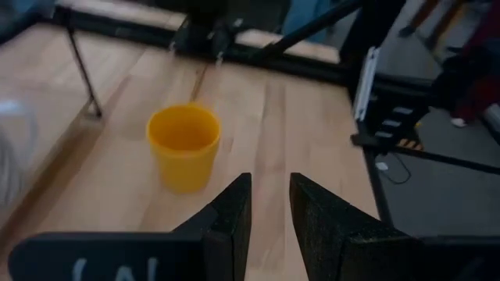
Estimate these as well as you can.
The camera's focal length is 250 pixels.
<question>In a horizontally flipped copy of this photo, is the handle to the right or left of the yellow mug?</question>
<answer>right</answer>
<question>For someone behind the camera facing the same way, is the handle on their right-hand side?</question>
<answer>no</answer>
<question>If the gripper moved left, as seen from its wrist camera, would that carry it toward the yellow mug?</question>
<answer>yes</answer>
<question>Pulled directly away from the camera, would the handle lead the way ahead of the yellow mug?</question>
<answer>no</answer>
